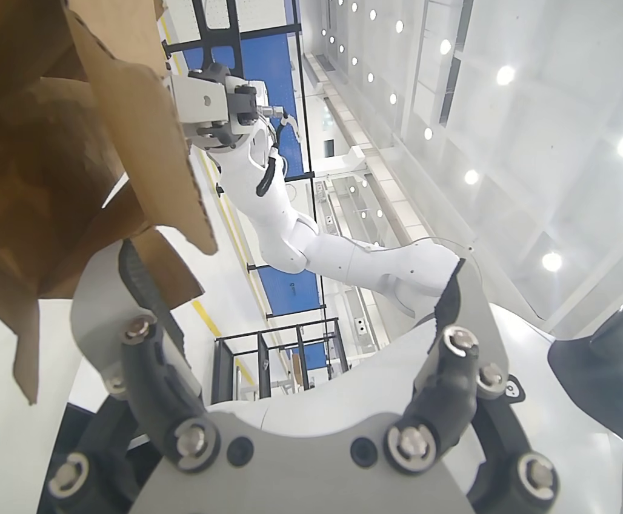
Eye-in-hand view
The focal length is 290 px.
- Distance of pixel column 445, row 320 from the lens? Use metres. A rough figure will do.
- 0.10 m
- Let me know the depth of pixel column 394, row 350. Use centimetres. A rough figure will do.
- 43 cm
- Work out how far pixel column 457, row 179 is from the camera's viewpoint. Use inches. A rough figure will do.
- 193 in
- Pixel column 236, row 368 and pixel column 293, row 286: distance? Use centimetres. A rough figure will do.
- 194 cm
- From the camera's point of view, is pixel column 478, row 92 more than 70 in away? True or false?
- true
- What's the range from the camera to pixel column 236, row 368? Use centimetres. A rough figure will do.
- 281 cm
